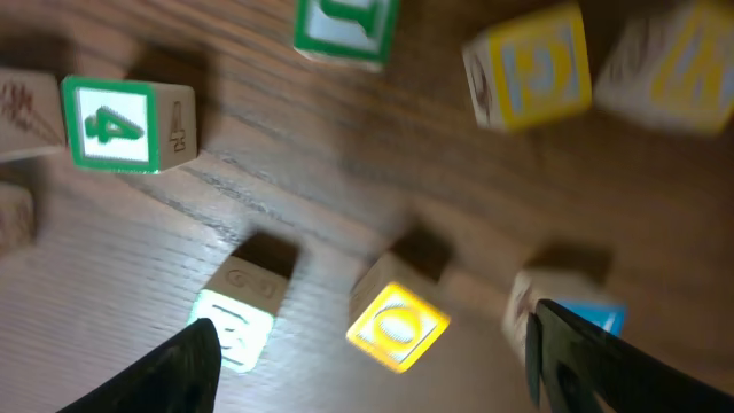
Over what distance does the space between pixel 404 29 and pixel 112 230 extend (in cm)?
15.1

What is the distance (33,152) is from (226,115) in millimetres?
72

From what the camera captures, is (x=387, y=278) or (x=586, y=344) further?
(x=387, y=278)

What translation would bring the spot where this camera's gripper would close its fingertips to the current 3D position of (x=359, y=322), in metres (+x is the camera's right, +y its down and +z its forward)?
(-0.001, 0.010, 0.047)

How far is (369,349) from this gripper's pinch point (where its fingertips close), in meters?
0.055

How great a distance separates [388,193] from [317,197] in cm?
3.0

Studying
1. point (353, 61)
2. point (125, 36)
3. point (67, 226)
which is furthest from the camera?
point (67, 226)

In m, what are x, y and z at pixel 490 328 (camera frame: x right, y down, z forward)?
(0.061, 0.059, 0.178)

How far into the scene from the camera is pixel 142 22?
5.54 inches

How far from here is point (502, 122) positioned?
4.84 inches

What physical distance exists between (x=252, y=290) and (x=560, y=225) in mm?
135

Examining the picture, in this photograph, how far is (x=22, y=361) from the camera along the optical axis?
0.183 meters

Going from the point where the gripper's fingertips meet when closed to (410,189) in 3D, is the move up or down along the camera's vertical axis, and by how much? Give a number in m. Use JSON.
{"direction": "up", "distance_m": 0.041}

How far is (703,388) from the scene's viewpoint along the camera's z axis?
0.056 m

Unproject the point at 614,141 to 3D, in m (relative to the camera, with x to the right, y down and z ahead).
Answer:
(0.104, -0.026, 0.153)

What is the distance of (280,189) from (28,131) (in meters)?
0.093

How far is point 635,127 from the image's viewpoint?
5.98 inches

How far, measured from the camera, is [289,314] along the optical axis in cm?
17.6

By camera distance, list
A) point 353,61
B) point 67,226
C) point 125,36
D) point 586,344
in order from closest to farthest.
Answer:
1. point 586,344
2. point 353,61
3. point 125,36
4. point 67,226

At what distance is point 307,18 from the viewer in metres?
0.113

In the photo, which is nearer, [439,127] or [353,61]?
[353,61]

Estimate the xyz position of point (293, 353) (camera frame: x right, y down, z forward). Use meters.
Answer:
(-0.034, 0.073, 0.182)

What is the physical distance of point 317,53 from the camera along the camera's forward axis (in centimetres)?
11.7

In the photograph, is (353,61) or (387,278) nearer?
(353,61)

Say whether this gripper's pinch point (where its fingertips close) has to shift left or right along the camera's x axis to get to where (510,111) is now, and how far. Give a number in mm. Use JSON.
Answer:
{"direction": "right", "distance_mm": 48}

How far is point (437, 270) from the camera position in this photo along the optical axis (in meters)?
0.169

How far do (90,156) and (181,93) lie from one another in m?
0.038
